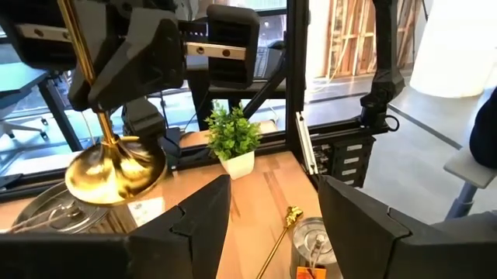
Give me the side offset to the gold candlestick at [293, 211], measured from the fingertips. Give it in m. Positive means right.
+0.069
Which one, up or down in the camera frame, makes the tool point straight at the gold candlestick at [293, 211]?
down
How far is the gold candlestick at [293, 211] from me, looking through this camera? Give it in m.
0.469
